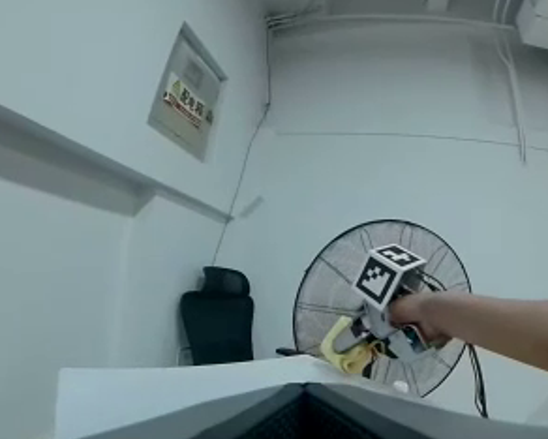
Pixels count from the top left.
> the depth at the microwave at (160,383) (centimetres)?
roughly 32.4 centimetres
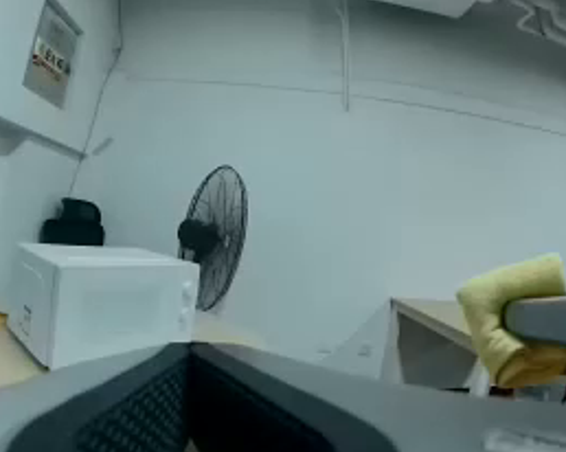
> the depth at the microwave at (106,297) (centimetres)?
roughly 69.4 centimetres
